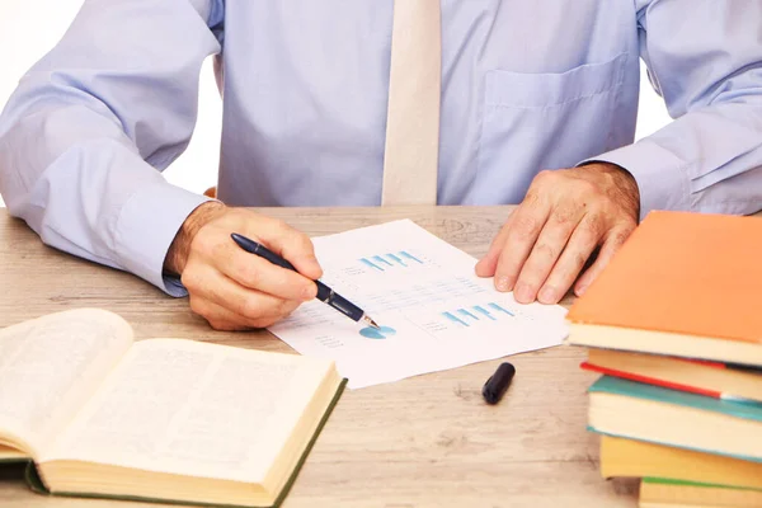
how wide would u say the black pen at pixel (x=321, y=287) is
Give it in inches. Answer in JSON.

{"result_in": 0.5}

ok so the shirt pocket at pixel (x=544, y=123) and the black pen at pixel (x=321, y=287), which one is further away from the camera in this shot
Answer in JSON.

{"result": "shirt pocket"}

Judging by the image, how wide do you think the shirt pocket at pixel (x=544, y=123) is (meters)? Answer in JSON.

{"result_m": 0.120}

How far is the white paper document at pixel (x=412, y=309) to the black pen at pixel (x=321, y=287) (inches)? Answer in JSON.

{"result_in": 3.3}

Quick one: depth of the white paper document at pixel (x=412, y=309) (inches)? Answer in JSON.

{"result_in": 48.0}

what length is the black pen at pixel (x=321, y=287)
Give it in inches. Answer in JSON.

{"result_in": 5.1}

